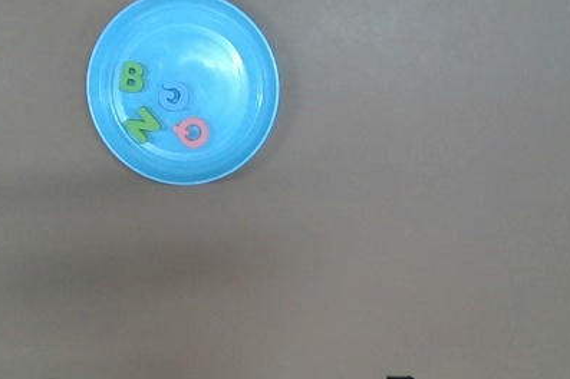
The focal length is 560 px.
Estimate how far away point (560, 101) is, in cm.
58.8
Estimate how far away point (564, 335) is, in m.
0.630
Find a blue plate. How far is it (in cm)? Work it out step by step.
Pixel: (184, 89)
Edges: (88, 87), (279, 87)
Apparent size = 279 - 88 = 191 px
Actual size ≈ 19.9 cm
Distance = focal length * actual size / apparent size = 560 * 19.9 / 191 = 58.3 cm
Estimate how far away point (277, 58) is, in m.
0.587
